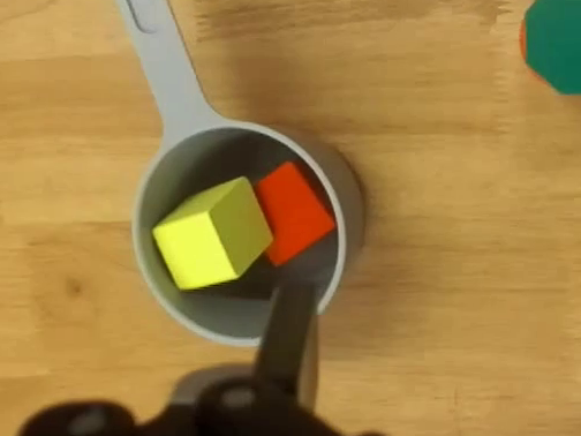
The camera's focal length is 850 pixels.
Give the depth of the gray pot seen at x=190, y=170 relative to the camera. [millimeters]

352 millimeters.

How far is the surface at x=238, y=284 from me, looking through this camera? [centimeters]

37.4 centimeters.

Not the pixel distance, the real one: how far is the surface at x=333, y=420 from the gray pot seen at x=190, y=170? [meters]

0.134 meters.

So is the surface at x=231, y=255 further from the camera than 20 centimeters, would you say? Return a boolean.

True

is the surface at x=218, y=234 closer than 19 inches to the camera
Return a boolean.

True

